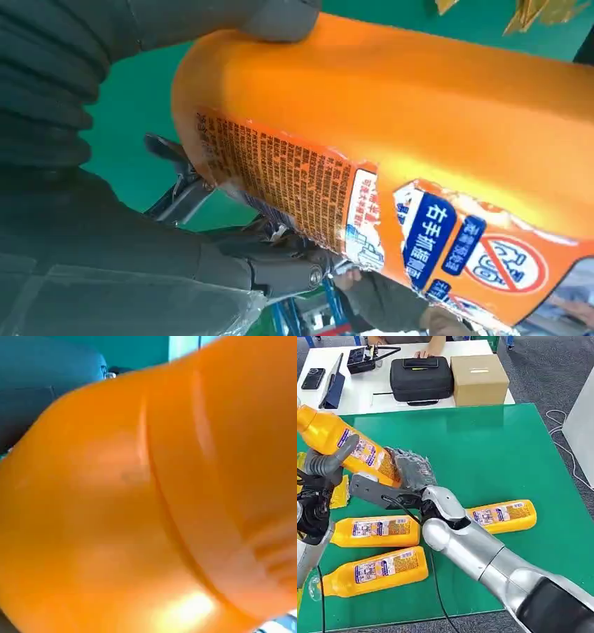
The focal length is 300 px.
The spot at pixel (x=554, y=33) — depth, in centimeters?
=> About 40.8 centimetres.
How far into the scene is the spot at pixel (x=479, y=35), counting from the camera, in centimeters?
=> 38.7 centimetres or so.
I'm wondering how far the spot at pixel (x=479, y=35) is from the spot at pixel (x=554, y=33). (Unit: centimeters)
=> Around 11.7 centimetres, point to point.
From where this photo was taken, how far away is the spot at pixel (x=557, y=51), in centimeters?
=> Approximately 43.5 centimetres.
